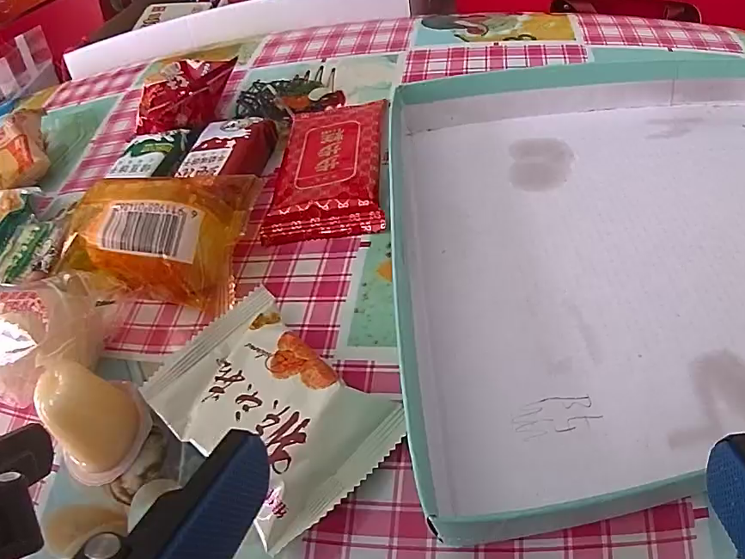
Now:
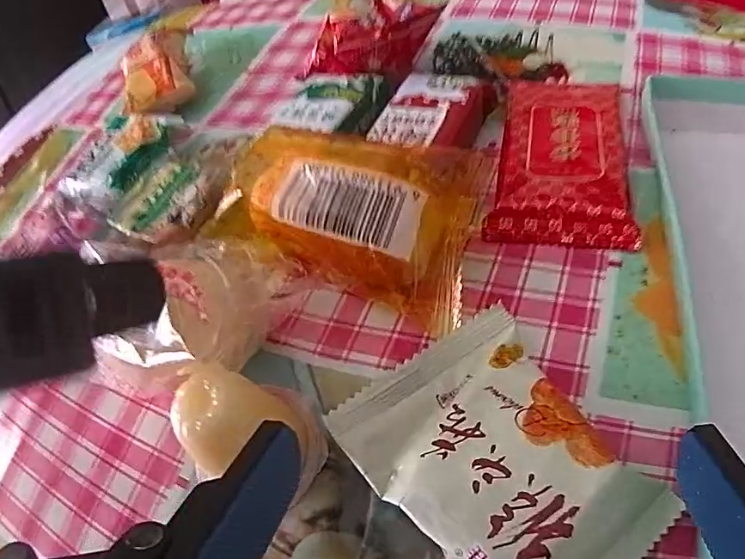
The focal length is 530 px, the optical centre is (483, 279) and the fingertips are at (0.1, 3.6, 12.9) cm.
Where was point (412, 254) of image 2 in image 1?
[194, 258]
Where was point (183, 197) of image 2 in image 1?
[42, 250]
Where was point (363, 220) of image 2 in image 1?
[158, 238]
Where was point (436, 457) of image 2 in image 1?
[212, 399]
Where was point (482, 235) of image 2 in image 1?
[261, 240]
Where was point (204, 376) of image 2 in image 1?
[53, 366]
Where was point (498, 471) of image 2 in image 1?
[253, 402]
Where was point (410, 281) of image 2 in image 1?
[203, 284]
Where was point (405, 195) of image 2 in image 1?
[186, 214]
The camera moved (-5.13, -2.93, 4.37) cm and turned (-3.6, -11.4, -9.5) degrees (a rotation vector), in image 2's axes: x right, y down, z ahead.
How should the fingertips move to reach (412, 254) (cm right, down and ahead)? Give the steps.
In image 1: (194, 258)
Lens distortion: too large to triangulate
Estimated depth ≈ 16.7 cm
Right of the camera = (x - centre x) · depth / focal length = (412 - 483) · 16.7 / 530 = -2.2 cm
Down from the camera = (y - centre y) · depth / focal length = (254 - 279) · 16.7 / 530 = -0.8 cm
From the fingertips = (right, down, depth) - fingertips = (-2.2, -0.8, 16.7) - (0.1, 3.6, 12.9) = (-2.3, -4.4, 3.8) cm
If I closed now, would that point be between the fingertips? no
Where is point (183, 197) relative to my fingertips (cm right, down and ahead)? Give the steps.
In image 1: (42, 250)
Lens distortion: too large to triangulate
Estimated depth ≈ 21.0 cm
Right of the camera ≈ -13.6 cm
Down from the camera ≈ -3.7 cm
From the fingertips = (right, down, depth) - fingertips = (-13.6, -3.7, 21.0) - (0.1, 3.6, 12.9) = (-13.7, -7.3, 8.1) cm
If I closed now, would that point be between the fingertips? no
